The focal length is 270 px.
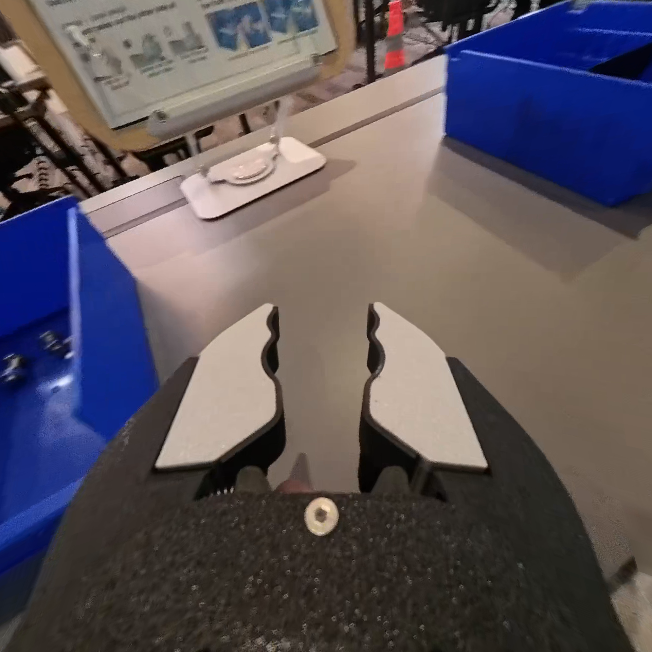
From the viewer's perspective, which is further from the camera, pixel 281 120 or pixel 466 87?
pixel 281 120

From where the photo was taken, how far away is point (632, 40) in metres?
0.35

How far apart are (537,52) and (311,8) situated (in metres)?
0.34

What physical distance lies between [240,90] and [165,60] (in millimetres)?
77

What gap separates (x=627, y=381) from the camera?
194 millimetres

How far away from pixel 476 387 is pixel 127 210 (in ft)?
1.93

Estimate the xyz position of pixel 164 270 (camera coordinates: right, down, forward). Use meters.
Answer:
(-0.210, -0.072, 0.356)

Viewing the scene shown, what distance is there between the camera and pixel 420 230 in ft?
1.05

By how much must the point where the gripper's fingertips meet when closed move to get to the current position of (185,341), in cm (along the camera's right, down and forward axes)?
(-14.4, 2.6, 13.9)

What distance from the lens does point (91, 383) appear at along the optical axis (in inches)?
6.11

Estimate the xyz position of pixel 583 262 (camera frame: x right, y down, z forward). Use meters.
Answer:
(0.242, -0.060, 0.258)

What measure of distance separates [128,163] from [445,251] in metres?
3.25

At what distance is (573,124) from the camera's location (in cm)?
28.3

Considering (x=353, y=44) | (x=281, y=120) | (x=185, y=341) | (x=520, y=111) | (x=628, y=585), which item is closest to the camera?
(x=628, y=585)

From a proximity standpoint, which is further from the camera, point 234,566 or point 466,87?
point 466,87

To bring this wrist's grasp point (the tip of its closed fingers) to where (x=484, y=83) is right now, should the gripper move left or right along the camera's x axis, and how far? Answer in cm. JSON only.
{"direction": "right", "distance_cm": 19.6}

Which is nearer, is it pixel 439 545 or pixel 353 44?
pixel 439 545

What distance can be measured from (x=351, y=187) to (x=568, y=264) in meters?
0.28

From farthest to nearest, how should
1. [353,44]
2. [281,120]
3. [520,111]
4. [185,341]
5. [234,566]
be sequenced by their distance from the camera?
[281,120] > [353,44] > [520,111] > [185,341] > [234,566]

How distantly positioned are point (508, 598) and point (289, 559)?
0.03 meters

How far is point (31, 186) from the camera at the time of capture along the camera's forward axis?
2230mm

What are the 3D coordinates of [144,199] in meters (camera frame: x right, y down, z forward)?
(-0.319, -0.222, 0.481)

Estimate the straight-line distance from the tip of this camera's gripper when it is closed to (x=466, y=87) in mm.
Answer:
417

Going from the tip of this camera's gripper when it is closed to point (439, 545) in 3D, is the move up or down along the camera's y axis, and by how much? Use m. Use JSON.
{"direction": "down", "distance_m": 0.046}

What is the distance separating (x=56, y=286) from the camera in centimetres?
32.6

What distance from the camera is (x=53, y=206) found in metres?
0.28

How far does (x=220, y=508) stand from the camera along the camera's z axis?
50mm
